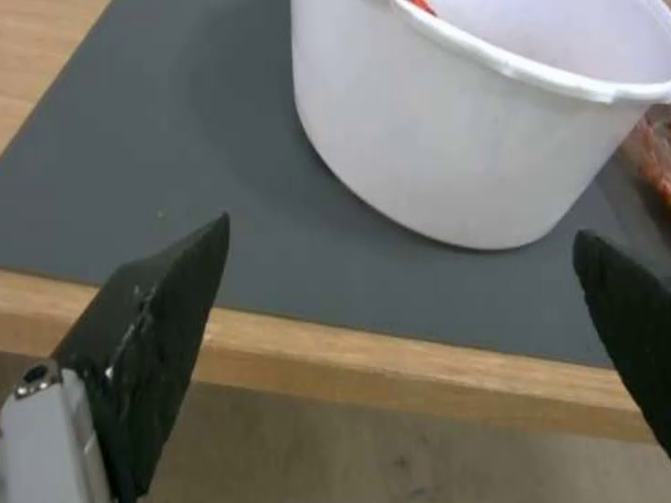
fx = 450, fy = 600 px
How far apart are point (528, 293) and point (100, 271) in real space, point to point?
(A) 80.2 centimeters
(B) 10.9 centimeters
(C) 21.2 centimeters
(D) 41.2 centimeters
(C)
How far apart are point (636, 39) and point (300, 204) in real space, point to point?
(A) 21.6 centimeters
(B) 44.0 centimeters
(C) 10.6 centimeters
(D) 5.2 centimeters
(A)
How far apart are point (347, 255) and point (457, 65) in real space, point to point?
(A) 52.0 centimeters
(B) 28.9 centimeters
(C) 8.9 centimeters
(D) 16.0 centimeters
(C)
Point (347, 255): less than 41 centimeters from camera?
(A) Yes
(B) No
(A)
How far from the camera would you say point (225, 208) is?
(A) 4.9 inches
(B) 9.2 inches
(B)
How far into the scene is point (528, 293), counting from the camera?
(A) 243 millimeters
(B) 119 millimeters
(A)
